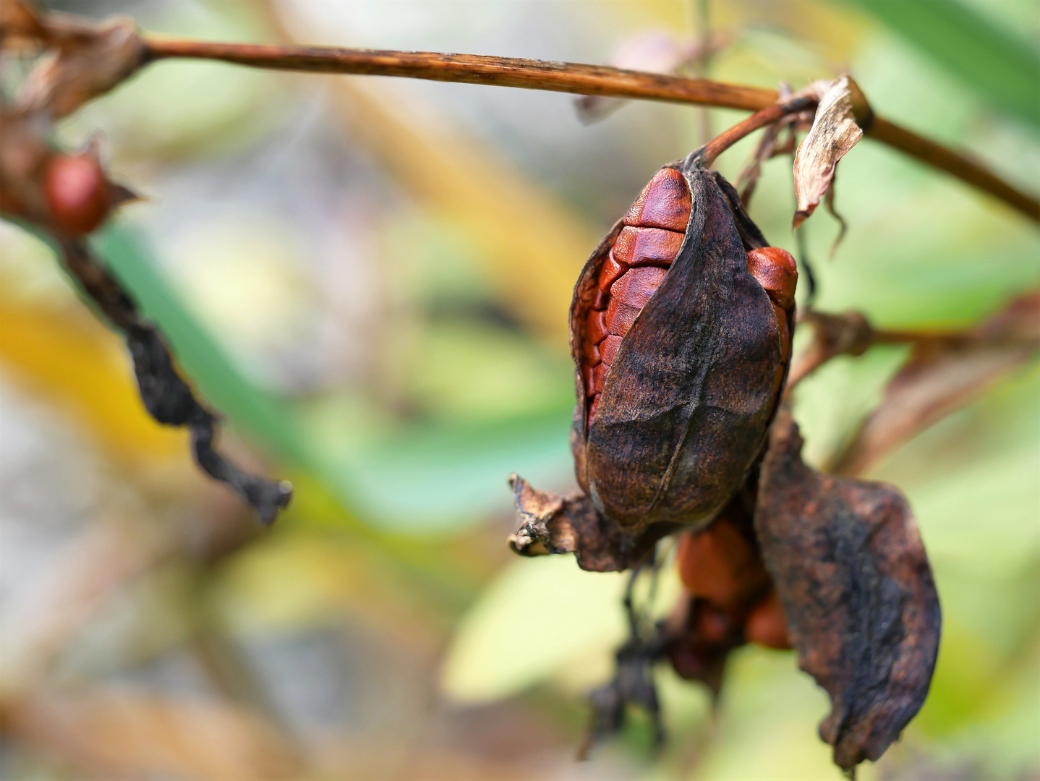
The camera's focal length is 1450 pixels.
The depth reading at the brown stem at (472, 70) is 10.5 cm.
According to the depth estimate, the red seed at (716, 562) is 12.2 cm from the camera.
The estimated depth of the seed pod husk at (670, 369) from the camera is 10.1 cm.
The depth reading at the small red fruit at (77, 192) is 13.4 cm.
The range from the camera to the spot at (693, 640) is 13.3 cm.
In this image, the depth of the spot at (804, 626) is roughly 11.7 cm.
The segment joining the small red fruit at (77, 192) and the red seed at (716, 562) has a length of 6.7 cm.
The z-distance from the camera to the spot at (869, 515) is 11.7 cm.
